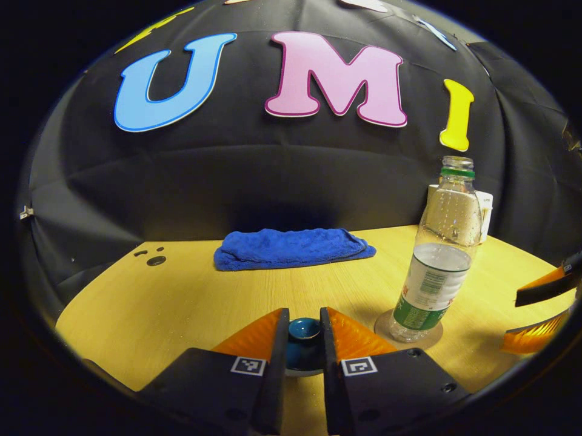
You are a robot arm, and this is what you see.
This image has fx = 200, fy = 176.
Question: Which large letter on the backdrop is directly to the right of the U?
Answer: the pink M

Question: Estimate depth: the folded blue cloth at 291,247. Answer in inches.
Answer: 17 inches.

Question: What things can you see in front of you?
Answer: A folded blue cloth, a clear bottle with a green and white label, a small round teal object and a white item behind the bottle are on a wooden table, with colorful letters on a black backdrop.

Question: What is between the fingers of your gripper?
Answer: a small round teal object

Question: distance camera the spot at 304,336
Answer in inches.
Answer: 4 inches.

